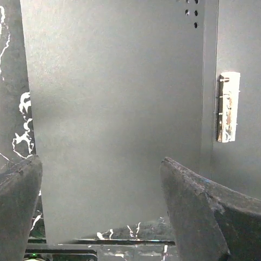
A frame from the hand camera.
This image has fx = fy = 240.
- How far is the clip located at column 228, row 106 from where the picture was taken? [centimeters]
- Its depth is about 33.7cm.
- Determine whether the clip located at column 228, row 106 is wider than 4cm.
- No
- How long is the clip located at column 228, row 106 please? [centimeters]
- My estimate is 10.2cm.
